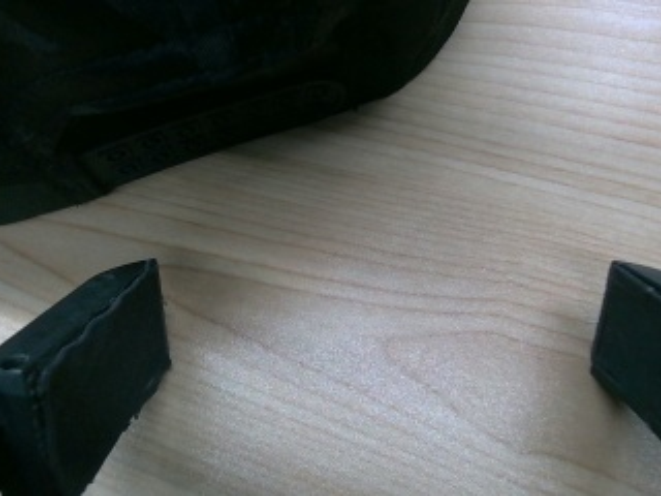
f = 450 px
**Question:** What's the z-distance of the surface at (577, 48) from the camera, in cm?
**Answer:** 14.3 centimeters

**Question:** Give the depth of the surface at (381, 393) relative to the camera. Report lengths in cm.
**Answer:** 9.8 centimeters

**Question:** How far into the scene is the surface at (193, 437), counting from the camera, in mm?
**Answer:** 96 millimeters

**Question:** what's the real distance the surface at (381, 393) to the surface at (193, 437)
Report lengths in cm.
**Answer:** 4.1 centimeters

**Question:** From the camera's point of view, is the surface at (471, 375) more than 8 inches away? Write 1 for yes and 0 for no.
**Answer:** 0

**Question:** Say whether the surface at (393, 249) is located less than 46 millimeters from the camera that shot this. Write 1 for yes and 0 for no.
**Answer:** 0

